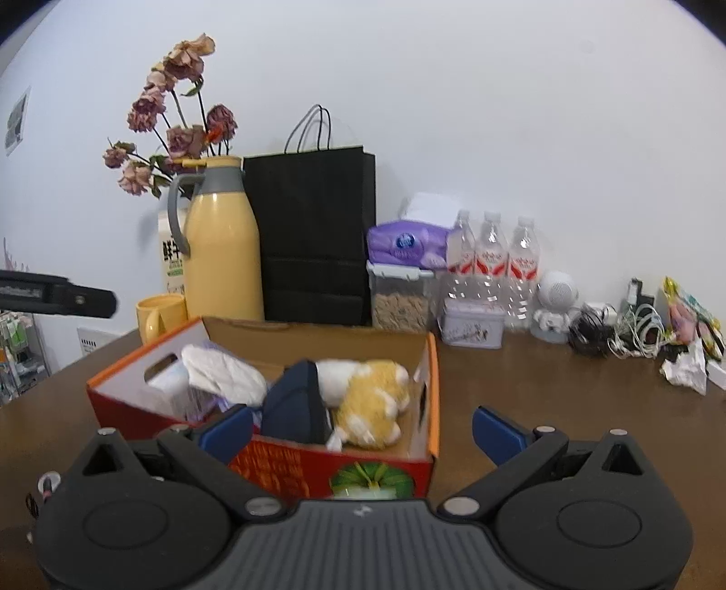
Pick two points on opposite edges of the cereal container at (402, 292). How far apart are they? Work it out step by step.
Real span ≈ 10.7 cm
Edges: (371, 295), (435, 301)
Span in the image = √((435 - 371)² + (301 - 295)²) = 64 px
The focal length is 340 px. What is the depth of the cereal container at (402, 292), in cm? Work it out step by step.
Distance from the camera = focal length × real span / span in the image = 340 × 10.7 / 64 = 56.8 cm
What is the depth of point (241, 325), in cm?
44.2
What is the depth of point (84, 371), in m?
0.411
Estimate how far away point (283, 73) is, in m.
0.575
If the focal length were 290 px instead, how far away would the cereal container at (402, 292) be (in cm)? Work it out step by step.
Distance from the camera = focal length × real span / span in the image = 290 × 10.7 / 64 = 48.5 cm
